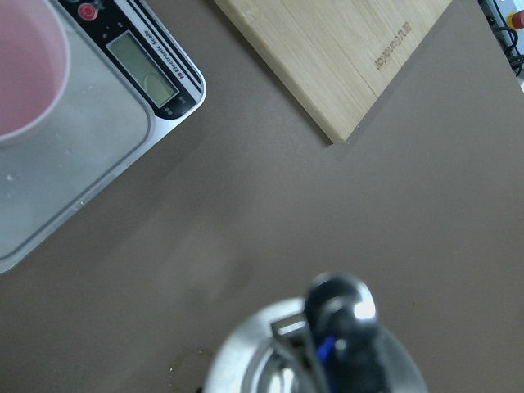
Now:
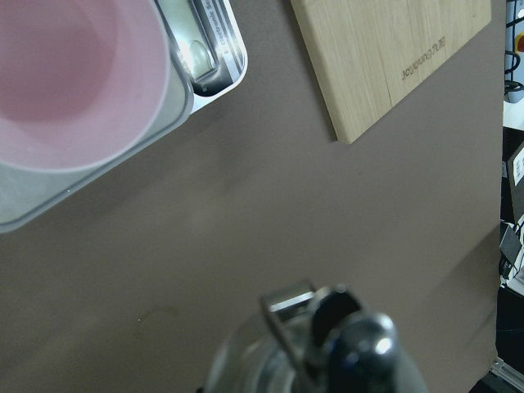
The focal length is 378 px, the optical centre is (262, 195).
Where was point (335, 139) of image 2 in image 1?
[329, 142]
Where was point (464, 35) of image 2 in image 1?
[429, 16]
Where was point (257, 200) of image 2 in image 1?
[264, 218]
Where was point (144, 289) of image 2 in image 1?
[167, 331]
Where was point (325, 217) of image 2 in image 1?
[350, 226]
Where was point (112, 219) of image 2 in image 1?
[116, 257]
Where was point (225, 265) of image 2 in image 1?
[250, 295]
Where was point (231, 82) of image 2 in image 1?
[194, 102]
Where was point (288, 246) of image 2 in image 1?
[318, 265]
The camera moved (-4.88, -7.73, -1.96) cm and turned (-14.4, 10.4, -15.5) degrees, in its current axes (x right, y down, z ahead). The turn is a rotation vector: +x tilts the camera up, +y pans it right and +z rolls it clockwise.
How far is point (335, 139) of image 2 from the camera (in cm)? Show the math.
Match in image 1: (329, 142)
Lens distortion: small
Corrected for the turn = (329, 142) rotated by (14.4, -10.4, 15.5) degrees = (288, 54)
Disparity in y = 54 - 139 = -85 px
Pixels from centre = 54 - 195 = -141 px
Depth = (focal length × move down - pixels from centre × move ahead) / disparity = (378 × (-7.73) - (-141) × (-1.96)) / (-85) = (-2921.94 - 276.36) / (-85) = -3198.3 / (-85) = 37.6 cm
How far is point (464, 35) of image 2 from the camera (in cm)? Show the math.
Match in image 1: (429, 16)
Lens distortion: small
Corrected for the turn = (429, 16) rotated by (14.4, -10.4, 15.5) degrees = (427, -48)
Disparity in y = -48 - 35 = -83 px
Pixels from centre = -48 - 195 = -243 px
Depth = (focal length × move down - pixels from centre × move ahead) / disparity = (378 × (-7.73) - (-243) × (-1.96)) / (-83) = (-2921.94 - 476.28) / (-83) = -3398.22 / (-83) = 40.9 cm
